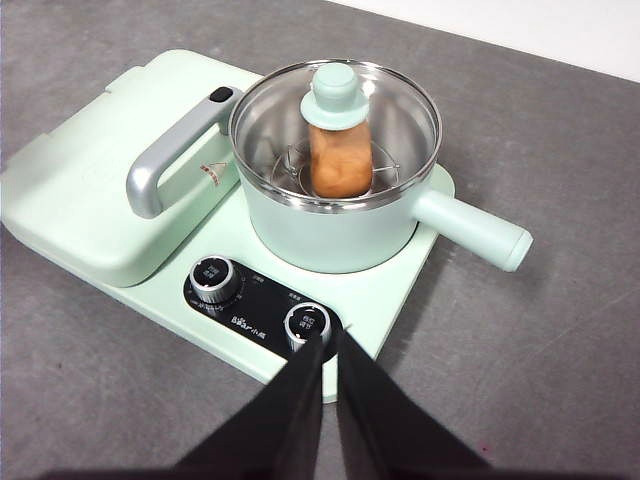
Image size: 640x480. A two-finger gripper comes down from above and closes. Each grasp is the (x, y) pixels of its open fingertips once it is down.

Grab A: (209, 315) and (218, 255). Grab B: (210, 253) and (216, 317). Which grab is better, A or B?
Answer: B

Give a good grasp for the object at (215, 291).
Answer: [[176, 261], [259, 306]]

